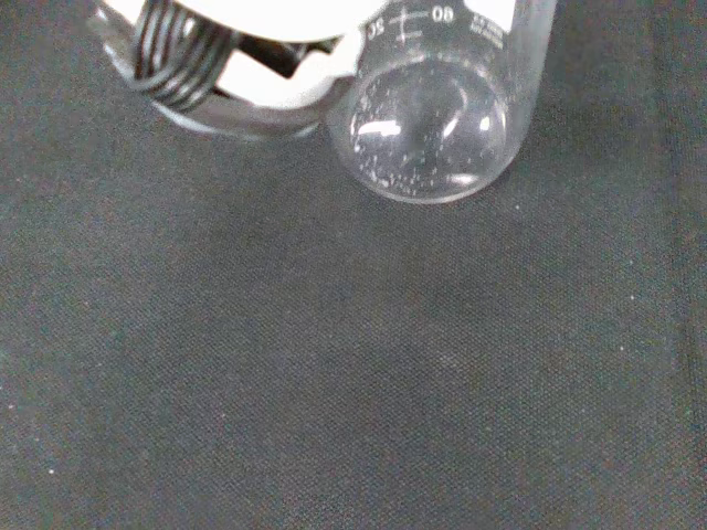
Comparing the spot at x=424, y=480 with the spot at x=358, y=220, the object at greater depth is the spot at x=358, y=220.
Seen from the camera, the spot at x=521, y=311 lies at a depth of 15.4 cm.
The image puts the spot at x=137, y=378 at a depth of 15.4 cm.
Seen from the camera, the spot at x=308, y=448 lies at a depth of 14.4 cm.
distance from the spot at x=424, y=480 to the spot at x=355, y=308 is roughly 4.1 cm
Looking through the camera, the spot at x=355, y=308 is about 15.7 cm away.
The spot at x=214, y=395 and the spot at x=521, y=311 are 7.2 cm apart.
